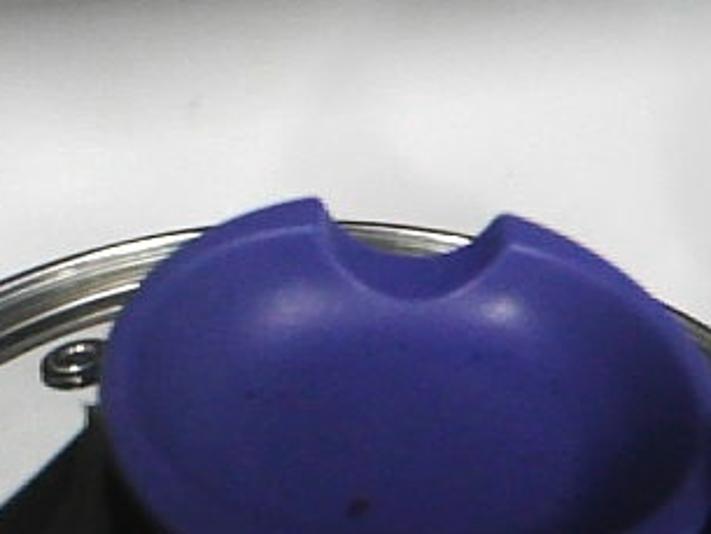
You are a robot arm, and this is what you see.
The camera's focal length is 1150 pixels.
Is the distance from the camera to point (117,299) smaller than the distance from the camera to point (516,183)? Return JSON. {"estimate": true}
Of point (388,469) and point (199,155), which sits deeper in the scene? Return JSON. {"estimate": "point (199,155)"}
Estimate, in the real 3D scene, the distance from point (516,183) to point (388,469). Report lengths in inches. Return JSON. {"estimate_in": 10.5}
Report the depth value at point (446,479). Report lengths in inches. Return JSON. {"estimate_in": 4.5}
How far apart are point (306,301) and point (446,479) in real space, point to point? Report lengths in inches. Return JSON. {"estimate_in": 1.0}
Point (236,269): less than 2 inches from camera? Return JSON. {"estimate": false}
What is the depth value of point (306,301)? Report lengths in inches. Return JSON. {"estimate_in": 5.0}
